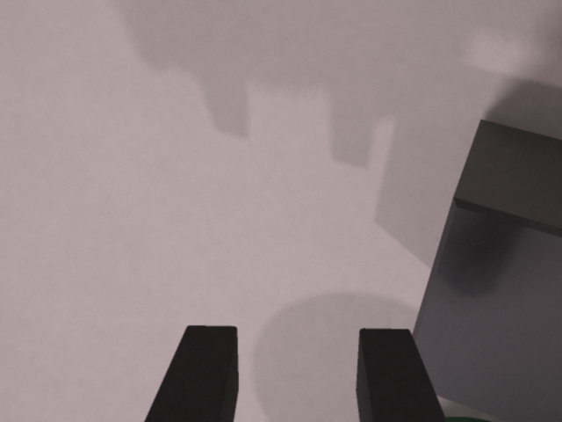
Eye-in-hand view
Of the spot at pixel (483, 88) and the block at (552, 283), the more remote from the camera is the spot at pixel (483, 88).
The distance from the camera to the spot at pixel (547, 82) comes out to 12 cm.
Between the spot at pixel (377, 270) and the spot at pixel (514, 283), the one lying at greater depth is the spot at pixel (377, 270).
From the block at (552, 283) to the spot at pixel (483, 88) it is 5 cm.
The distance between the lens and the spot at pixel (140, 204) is 18 cm.
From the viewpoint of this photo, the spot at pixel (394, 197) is 15 cm away.
